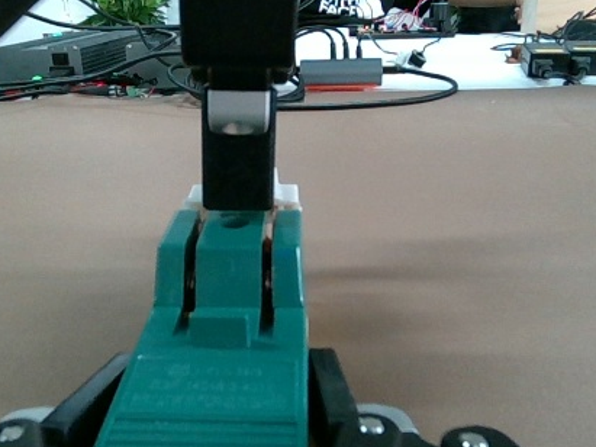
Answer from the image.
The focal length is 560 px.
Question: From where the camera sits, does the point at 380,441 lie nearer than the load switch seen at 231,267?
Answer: Yes

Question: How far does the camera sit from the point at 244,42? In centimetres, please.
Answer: The depth is 13.7cm.

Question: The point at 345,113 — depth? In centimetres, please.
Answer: I'd estimate 51.3cm.

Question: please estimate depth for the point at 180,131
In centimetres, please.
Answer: It's about 47.1cm away.

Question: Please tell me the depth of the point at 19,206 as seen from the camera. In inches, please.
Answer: Maybe 12.8in.

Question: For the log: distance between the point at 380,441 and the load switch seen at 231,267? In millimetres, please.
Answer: Straight line: 62mm.

